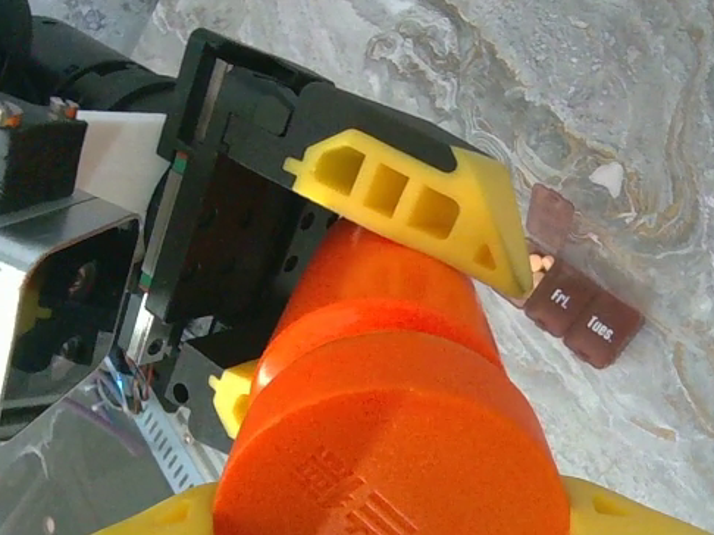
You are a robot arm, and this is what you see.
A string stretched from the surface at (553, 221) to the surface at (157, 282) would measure 23 centimeters.
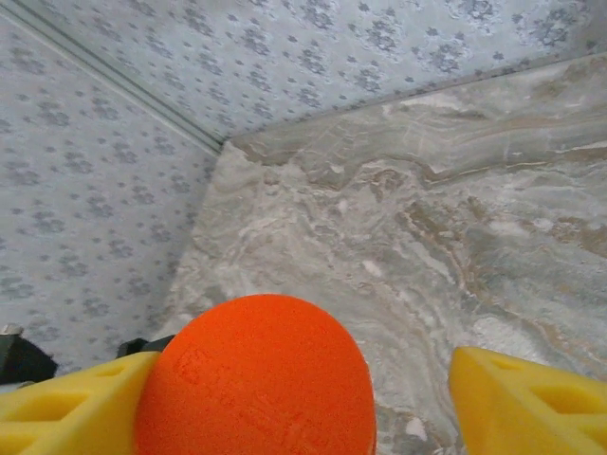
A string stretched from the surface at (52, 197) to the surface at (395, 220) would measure 58 centimeters.
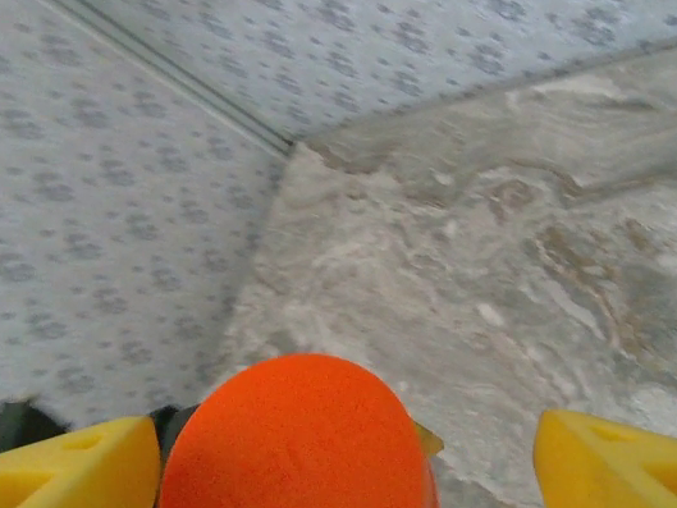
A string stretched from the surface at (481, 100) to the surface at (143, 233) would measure 51 centimeters.
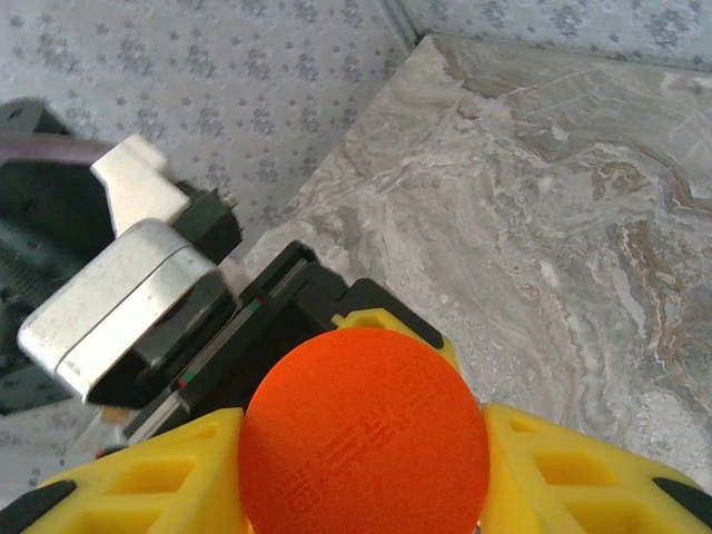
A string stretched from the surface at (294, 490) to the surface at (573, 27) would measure 63 centimeters.
